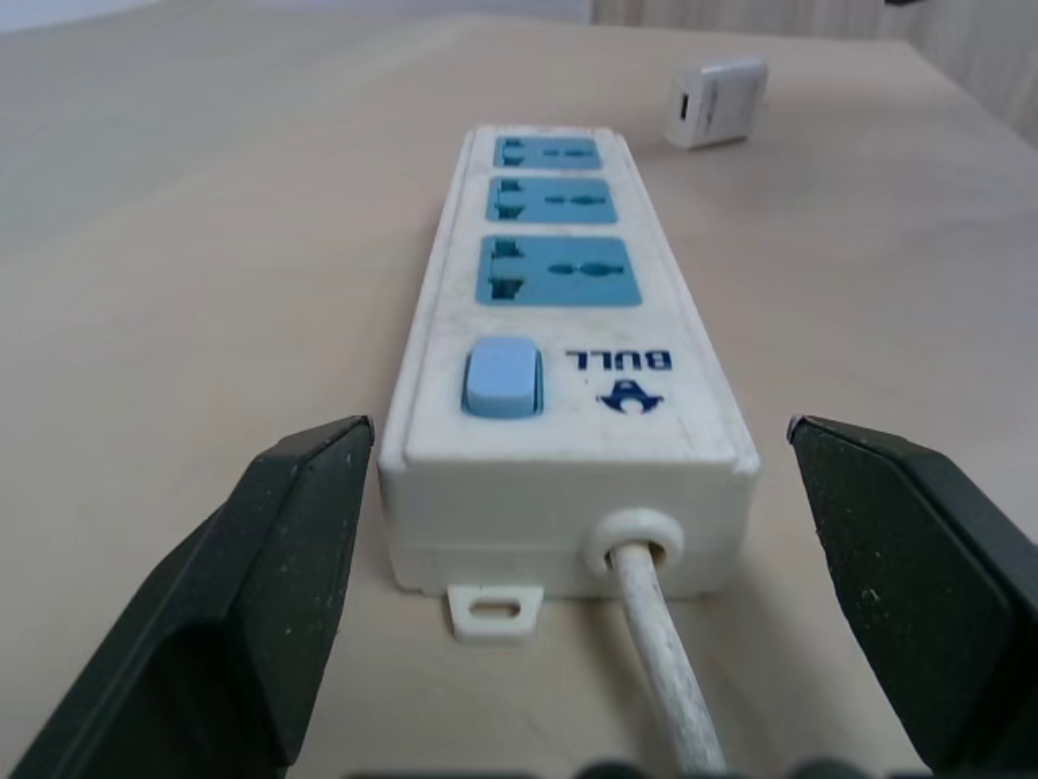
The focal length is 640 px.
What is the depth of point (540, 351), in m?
0.115
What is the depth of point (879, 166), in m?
0.299
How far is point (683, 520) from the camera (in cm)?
10.5
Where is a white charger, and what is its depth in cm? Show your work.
Location: (714, 103)
Endpoints: (716, 64), (716, 143)
Size in the image = 143 − 64 = 79 px
Physical size ≈ 3.7 cm
Depth = focal length × physical size / size in the image = 640 × 3.7 / 79 = 30.0 cm
